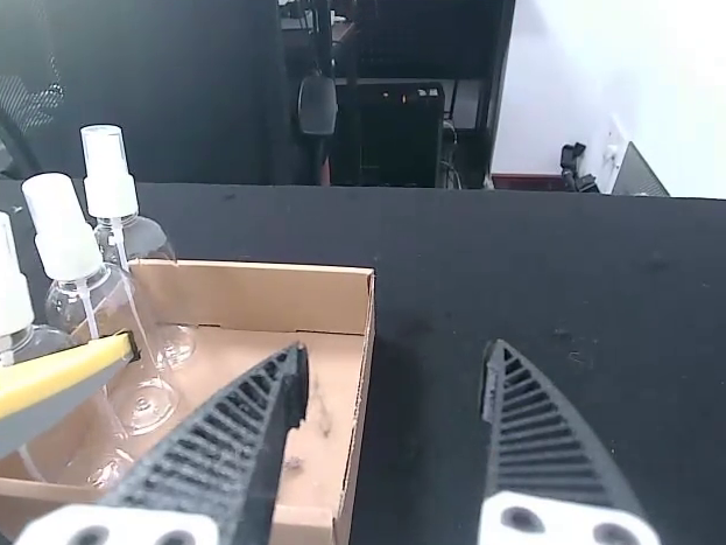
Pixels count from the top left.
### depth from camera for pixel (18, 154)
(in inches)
29.5 inches.

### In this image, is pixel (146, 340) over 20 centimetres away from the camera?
Yes.

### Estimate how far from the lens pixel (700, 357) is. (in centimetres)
29.2 centimetres.

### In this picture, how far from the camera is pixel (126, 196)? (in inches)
9.9 inches.

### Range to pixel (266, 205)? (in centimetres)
43.2 centimetres.

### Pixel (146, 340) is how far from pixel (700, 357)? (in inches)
11.7 inches.

